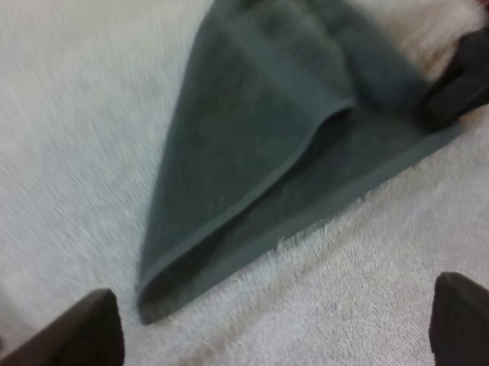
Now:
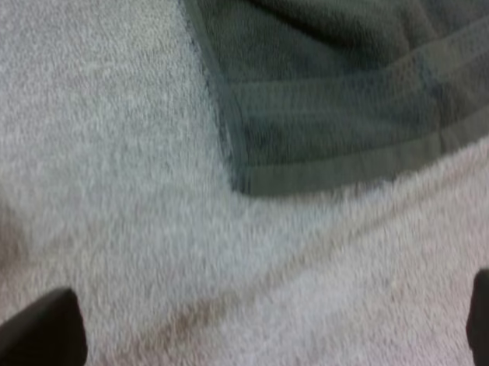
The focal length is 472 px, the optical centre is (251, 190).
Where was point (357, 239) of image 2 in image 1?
[303, 277]
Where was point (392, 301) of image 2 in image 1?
[344, 320]
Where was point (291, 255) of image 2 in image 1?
[249, 304]
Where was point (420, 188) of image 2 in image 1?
[350, 219]
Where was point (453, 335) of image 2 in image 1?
[406, 336]
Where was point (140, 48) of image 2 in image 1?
[100, 177]
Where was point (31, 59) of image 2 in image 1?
[24, 210]
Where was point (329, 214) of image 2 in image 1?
[275, 263]
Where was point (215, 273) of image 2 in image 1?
[190, 334]
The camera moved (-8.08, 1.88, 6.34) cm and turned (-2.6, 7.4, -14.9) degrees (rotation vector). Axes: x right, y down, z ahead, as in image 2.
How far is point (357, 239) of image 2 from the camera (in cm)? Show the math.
Same point in image 1: (303, 277)
Lens distortion: small
Without the rotation = (303, 277) rotated by (2.6, -7.4, 14.9) degrees = (221, 257)
Shift in x = 221 - 357 = -136 px
Pixels from centre = 221 - 251 = -30 px
Depth = (focal length * move right - pixels from centre * move ahead) / shift = (472 * (-8.08) - (-30) * 6.34) / (-136) = (-3813.76 - (-190.2)) / (-136) = -3623.56 / (-136) = 26.6 cm
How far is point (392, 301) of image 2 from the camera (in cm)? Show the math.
Same point in image 1: (344, 320)
Lens distortion: small
Without the rotation = (344, 320) rotated by (2.6, -7.4, 14.9) degrees = (249, 307)
Shift in x = 249 - 392 = -143 px
Pixels from centre = 249 - 251 = -2 px
Depth = (focal length * move right - pixels from centre * move ahead) / shift = (472 * (-8.08) - (-2) * 6.34) / (-143) = (-3813.76 - (-12.68)) / (-143) = -3801.08 / (-143) = 26.6 cm
